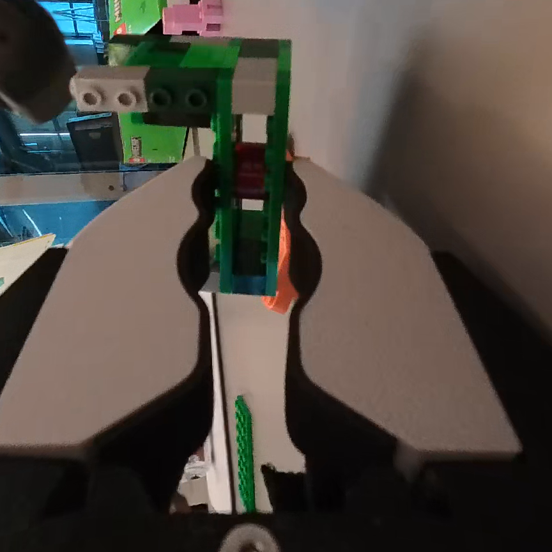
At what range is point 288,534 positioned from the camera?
2.21 inches

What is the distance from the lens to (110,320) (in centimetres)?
8.0

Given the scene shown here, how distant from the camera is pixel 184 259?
94mm

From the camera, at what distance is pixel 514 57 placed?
0.272 feet

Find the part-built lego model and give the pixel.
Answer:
(245,116)

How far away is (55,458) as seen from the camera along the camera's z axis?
65 mm

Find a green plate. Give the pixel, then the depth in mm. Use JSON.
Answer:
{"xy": [245, 449], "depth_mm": 342}

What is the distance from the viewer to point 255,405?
315mm
